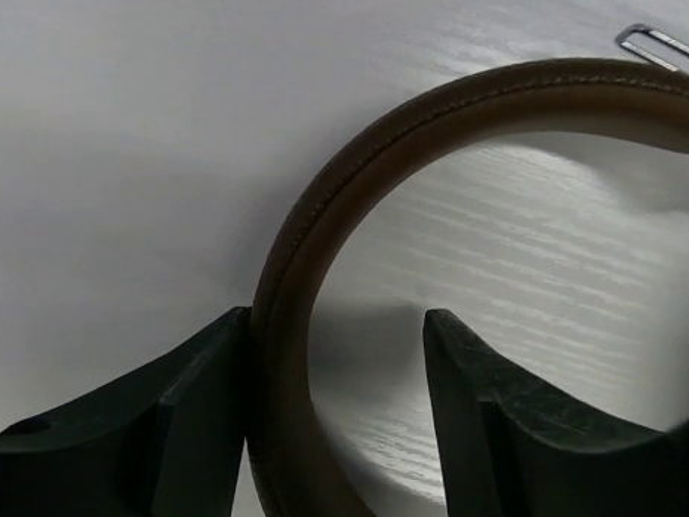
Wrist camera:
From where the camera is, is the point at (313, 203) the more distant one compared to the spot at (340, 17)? no
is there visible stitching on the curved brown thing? Yes, along its length.
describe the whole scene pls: A thick brown loop with a stitched seam curves across a pale, grained surface and runs out of frame on the right. Two black gripper fingers come in from the bottom, one on either side of part of the loop. A small metallic piece shows at the top right.
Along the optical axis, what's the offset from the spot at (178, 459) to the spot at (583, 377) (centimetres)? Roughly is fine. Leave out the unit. 7
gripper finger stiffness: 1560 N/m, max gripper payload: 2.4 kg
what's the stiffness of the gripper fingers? 1560 N/m
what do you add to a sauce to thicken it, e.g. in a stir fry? A cornstarch slurry.
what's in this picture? A curved brown loop with a stitched seam on a pale surface, with two dark gripper fingers at the bottom.
